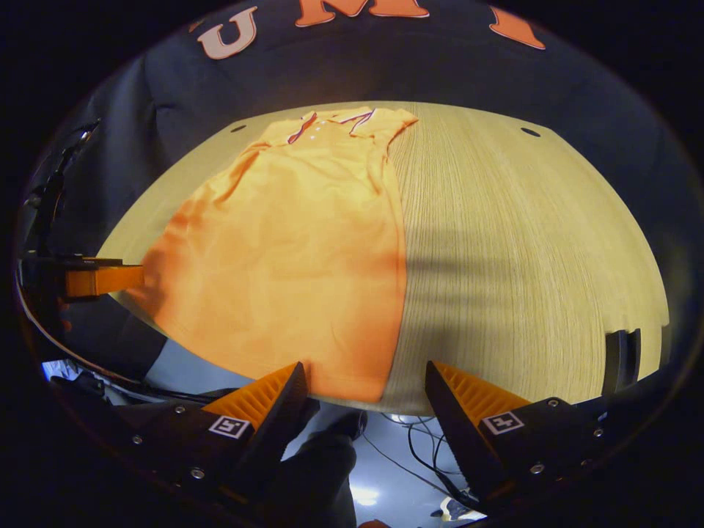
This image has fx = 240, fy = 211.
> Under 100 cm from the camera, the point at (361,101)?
Yes.
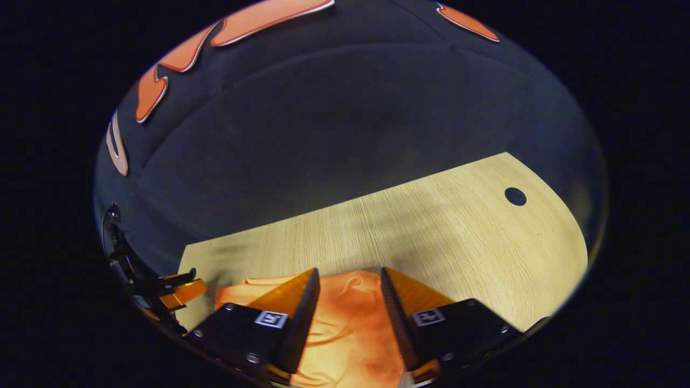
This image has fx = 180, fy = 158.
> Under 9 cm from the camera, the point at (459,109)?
No.
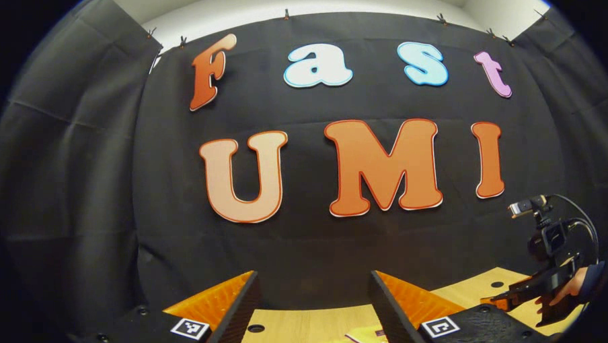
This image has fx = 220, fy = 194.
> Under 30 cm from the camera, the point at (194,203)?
No.
